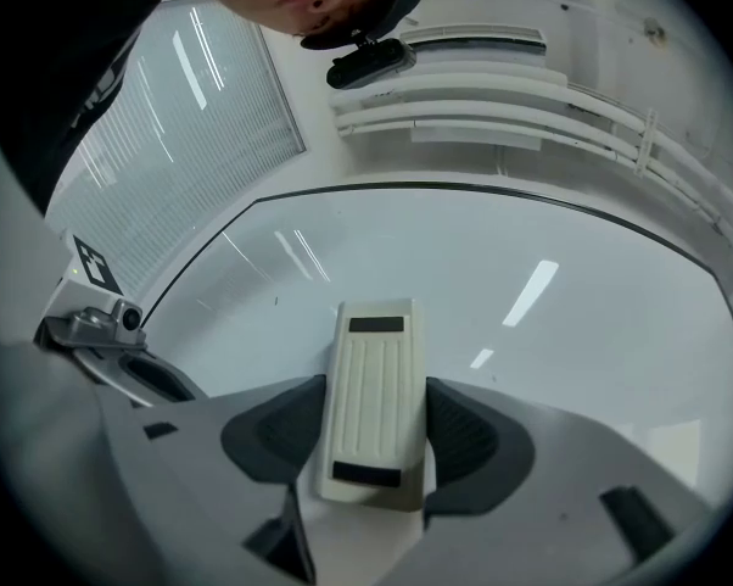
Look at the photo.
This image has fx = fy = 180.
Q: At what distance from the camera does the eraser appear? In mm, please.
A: 84 millimeters
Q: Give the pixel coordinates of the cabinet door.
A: No cabinet door in view
